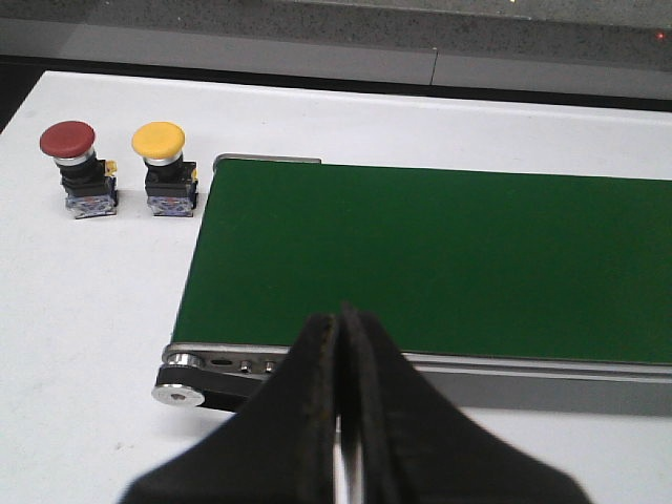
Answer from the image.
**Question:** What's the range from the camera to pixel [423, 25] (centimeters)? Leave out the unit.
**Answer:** 49.2

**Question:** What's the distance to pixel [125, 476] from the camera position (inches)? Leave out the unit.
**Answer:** 12.0

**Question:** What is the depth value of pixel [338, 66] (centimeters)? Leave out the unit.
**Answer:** 54.0

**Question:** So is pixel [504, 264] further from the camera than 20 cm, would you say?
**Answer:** yep

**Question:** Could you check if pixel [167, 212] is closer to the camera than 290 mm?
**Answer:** nope

